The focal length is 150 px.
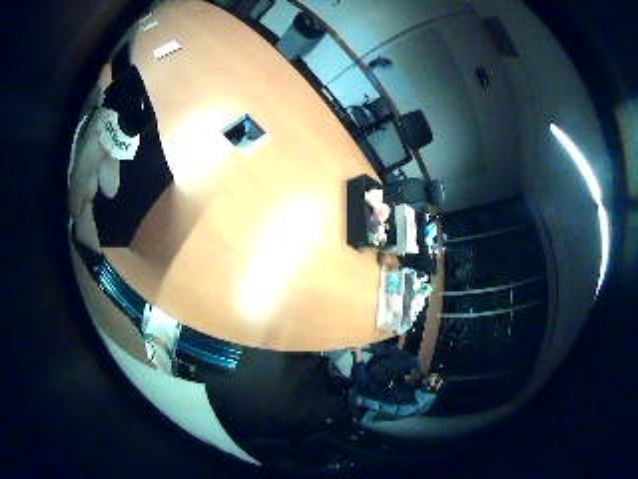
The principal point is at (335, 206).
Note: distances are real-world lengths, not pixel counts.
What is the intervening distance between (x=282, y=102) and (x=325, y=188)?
536mm

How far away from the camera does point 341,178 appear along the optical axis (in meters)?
0.91

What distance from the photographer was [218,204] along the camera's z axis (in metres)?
0.40

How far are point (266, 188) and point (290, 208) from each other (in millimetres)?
127

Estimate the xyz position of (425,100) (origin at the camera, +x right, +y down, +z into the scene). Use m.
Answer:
(1.414, -1.664, 1.855)

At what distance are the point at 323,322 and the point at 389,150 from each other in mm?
1470

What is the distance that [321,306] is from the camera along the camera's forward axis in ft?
1.94

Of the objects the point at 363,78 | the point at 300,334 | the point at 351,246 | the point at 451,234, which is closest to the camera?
the point at 300,334

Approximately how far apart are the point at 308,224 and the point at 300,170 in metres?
0.26

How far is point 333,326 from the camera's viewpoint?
60.4 cm

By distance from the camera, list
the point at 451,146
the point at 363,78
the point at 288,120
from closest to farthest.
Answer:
the point at 288,120, the point at 363,78, the point at 451,146

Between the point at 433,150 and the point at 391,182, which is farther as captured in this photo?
the point at 433,150

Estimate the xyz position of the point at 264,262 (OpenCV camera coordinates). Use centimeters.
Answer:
(-25.9, 20.5, 47.3)

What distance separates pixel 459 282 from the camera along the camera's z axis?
11.612 ft

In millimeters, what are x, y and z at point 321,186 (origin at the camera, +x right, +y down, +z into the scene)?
(-81, -93, 768)

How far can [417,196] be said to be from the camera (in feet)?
5.68

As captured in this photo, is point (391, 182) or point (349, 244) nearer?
point (349, 244)

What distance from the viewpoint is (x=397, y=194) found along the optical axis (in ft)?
5.12

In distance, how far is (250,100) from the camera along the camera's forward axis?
21.33 inches

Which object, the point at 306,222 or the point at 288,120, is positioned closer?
the point at 306,222

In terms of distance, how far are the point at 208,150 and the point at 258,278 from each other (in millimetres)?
479

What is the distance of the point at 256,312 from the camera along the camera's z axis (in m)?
0.40

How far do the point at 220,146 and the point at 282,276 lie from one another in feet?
1.75
